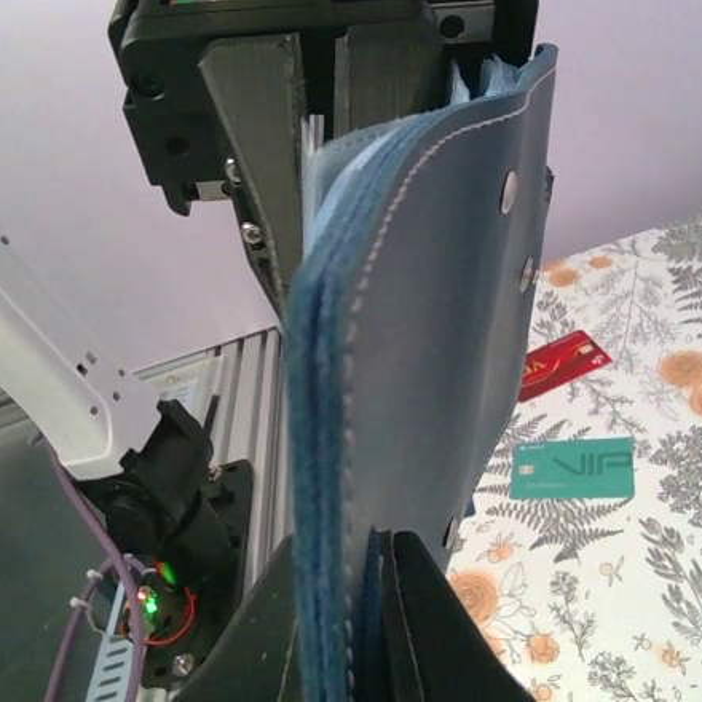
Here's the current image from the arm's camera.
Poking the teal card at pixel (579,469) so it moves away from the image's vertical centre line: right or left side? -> Left
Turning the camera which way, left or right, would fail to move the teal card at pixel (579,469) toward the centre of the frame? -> Left
